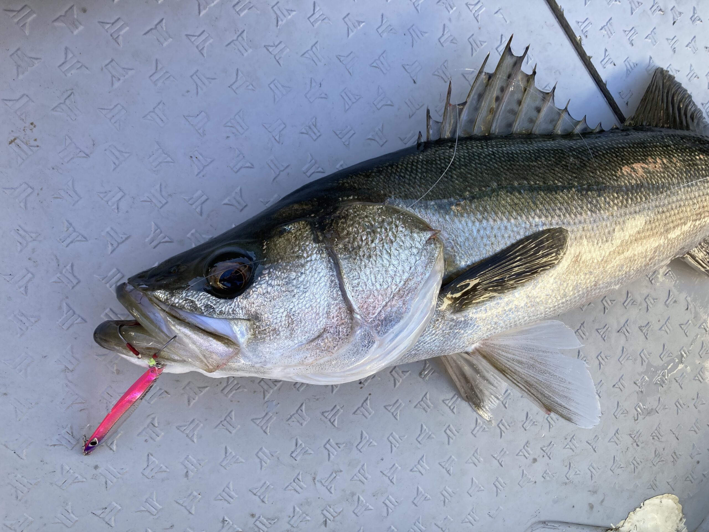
Judging from the image, how far is the fishing lure @ (126, 399) from the spot at pixel (31, 224)? [cm] Digits only.
Answer: 10.5
Please report the distance between the lens and the fishing lure @ (126, 399). [cm] Digits only.
Answer: 24.1
Which of the spot at pixel (296, 233) or the spot at pixel (31, 224) is the shorter distance from the camera?
Answer: spot at pixel (296, 233)
How far is it from the spot at pixel (296, 233) over to the spot at pixel (10, 28)? [cm] Digits only.
Answer: 19.9
The spot at pixel (506, 442) — depth? [cm] Digits only.
Answer: 30.5
Would you say the spot at pixel (10, 28) sits under 40 cm away from the camera? (Y/N)
Answer: Y
